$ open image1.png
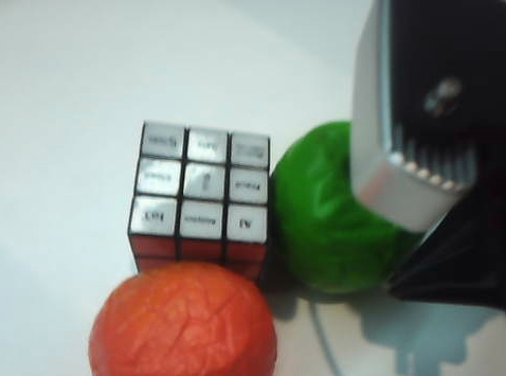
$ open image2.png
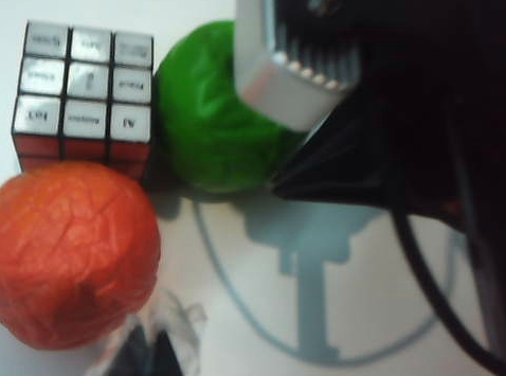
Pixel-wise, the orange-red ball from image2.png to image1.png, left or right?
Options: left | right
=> right
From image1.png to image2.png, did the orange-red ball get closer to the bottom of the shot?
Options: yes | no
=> no
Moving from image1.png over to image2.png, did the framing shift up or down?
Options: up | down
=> down
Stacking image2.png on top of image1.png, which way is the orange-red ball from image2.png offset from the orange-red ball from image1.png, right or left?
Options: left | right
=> left
